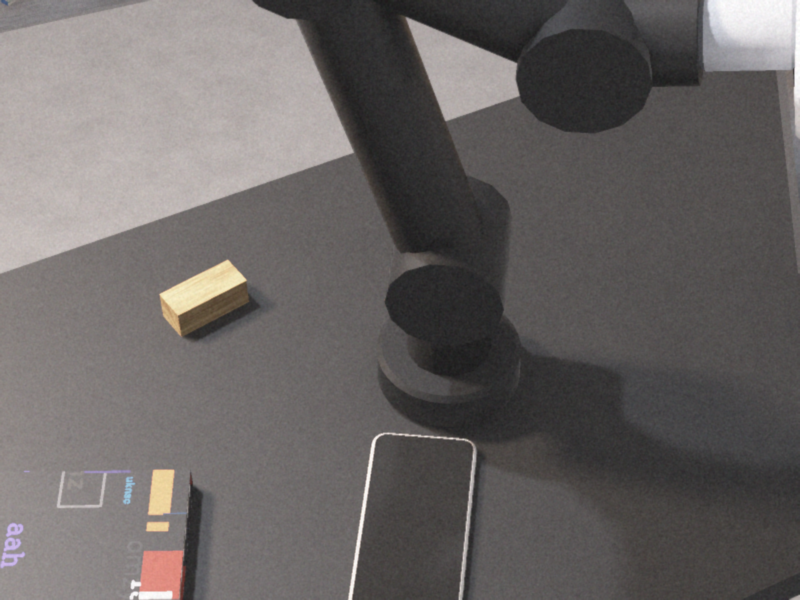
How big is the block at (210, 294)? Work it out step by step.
Actual size ≈ 6.8 cm
Endpoints: (165, 317), (244, 278)
Size in the image = √((244 - 165)² + (317 - 278)²) = 88 px
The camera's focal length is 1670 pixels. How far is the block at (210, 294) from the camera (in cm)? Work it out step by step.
Depth = focal length × actual size / size in the image = 1670 × 6.8 / 88 = 129.0 cm
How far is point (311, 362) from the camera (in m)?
1.271
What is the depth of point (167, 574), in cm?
112.0
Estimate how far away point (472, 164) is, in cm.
141.9
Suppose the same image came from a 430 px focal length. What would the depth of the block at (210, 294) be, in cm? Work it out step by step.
Depth = focal length × actual size / size in the image = 430 × 6.8 / 88 = 33.2 cm
